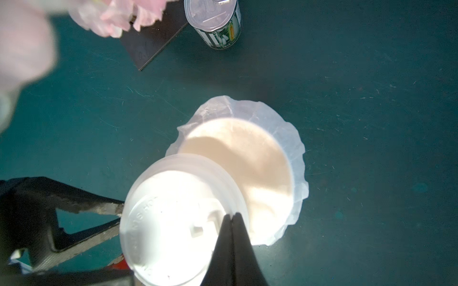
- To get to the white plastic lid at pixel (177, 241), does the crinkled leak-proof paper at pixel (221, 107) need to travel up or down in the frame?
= down
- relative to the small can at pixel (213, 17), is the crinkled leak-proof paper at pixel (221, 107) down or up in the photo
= down
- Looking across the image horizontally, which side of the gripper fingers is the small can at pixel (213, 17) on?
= left
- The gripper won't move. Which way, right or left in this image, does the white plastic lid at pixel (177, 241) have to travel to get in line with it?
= right
